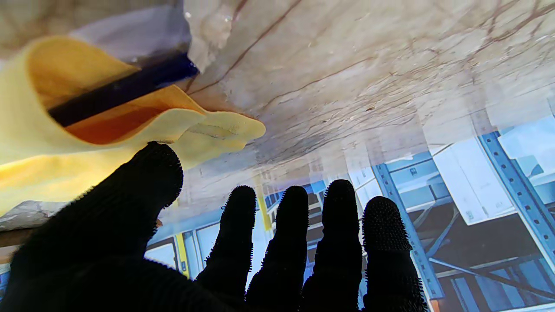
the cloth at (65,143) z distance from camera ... 72 mm.
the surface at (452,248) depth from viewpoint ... 319 mm.
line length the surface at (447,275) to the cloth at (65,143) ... 414 mm.
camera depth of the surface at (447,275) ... 313 mm.
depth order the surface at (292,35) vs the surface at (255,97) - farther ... The surface at (255,97).
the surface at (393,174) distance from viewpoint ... 371 mm.
